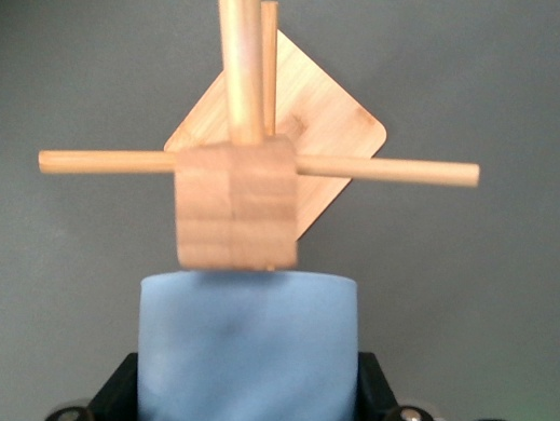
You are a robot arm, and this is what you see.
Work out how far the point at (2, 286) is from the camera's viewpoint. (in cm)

about 44.8cm

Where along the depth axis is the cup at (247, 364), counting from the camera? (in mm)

about 107mm

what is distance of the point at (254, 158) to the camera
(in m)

about 0.086m

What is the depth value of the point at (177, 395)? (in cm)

about 10.8cm

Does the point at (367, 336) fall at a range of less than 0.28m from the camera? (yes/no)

no

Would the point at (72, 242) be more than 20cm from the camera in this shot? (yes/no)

yes

